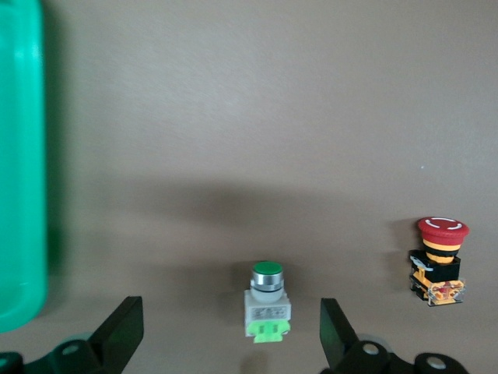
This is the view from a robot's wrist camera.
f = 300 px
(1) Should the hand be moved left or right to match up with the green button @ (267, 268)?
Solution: Right
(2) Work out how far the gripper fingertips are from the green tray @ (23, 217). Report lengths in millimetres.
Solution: 167 mm
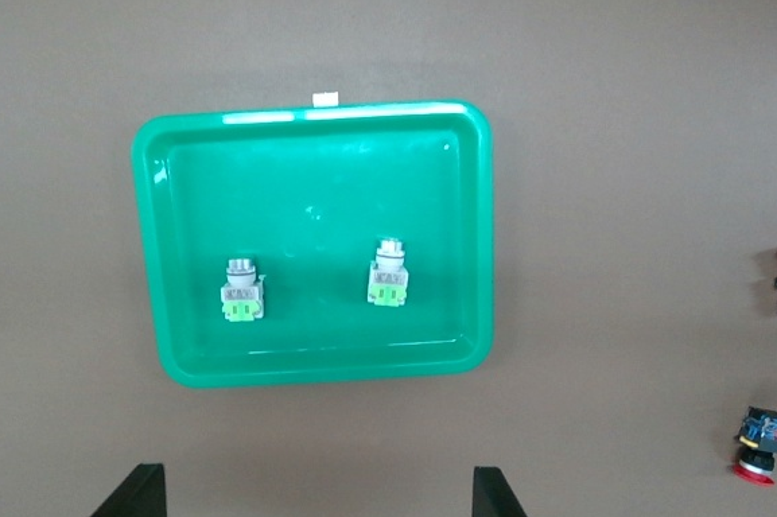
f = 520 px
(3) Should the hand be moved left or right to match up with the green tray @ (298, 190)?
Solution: Left
